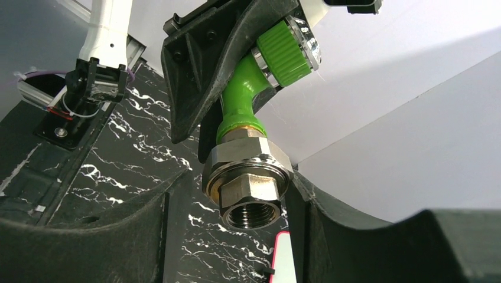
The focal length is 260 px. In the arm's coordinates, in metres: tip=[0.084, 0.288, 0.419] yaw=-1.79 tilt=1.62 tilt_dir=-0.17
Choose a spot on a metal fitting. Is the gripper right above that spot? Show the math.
Metal fitting: at (247, 173)
Where the gripper would land: below the picture
Error right in the picture ≈ -0.019 m
Error up in the picture ≈ -0.026 m, after correcting for the viewing angle (in raw pixels, the point is above the landing spot)
Picture right, in the arm's axes = (cos(yaw), sin(yaw)) = (cos(-1.79), sin(-1.79)) = (-0.217, -0.976)
Picture up, in the arm's axes = (-sin(yaw), cos(yaw)) = (0.976, -0.217)
Move = error right * picture right + error up * picture up = -0.019 * (-0.217, -0.976) + (-0.026) * (0.976, -0.217) = (-0.021, 0.024) m
Target = tip + move = (0.084, 0.288) + (-0.021, 0.024) = (0.063, 0.312) m
Distance to move = sqrt((-0.021)^2 + 0.024^2) = 0.032 m
Lined up (within 0.02 m)? 0.032 >= 0.02, so no
